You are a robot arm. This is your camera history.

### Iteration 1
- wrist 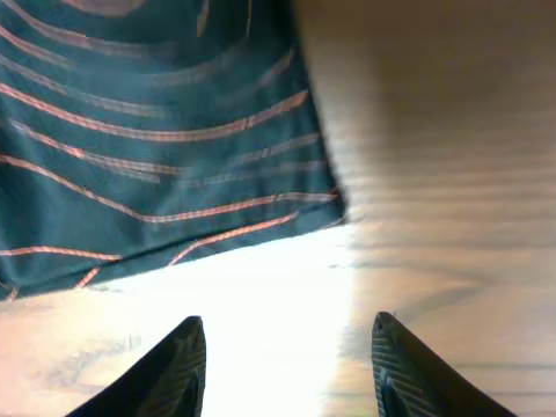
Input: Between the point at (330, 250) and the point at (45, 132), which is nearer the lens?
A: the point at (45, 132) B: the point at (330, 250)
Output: A: the point at (45, 132)
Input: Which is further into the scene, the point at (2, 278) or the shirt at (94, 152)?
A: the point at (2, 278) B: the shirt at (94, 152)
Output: A: the point at (2, 278)
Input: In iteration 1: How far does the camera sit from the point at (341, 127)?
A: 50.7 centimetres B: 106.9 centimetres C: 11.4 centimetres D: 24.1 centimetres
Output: C: 11.4 centimetres

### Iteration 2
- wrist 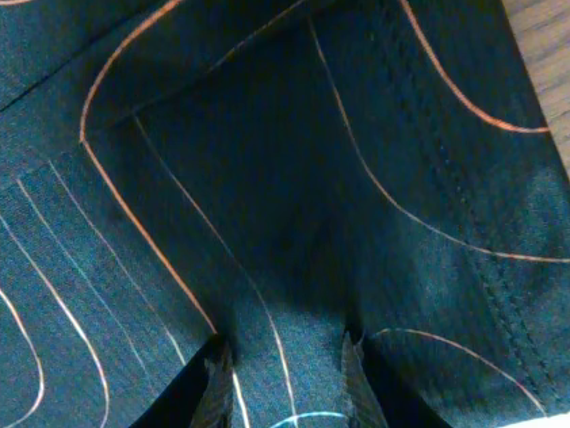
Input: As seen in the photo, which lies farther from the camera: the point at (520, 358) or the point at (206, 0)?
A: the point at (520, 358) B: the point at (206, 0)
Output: A: the point at (520, 358)
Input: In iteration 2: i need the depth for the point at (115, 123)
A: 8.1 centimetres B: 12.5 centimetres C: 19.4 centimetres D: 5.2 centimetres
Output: A: 8.1 centimetres
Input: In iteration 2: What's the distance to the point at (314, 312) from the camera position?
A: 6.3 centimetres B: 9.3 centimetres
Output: B: 9.3 centimetres
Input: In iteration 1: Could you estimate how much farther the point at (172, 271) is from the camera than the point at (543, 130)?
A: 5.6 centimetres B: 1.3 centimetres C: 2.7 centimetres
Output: C: 2.7 centimetres
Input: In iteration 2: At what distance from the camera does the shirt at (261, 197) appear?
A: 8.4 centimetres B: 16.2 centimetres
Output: A: 8.4 centimetres
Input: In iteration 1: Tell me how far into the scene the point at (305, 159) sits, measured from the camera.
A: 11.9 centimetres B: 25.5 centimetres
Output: A: 11.9 centimetres
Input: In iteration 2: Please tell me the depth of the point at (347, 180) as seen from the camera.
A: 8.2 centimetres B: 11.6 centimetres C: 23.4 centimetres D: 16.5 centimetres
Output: A: 8.2 centimetres
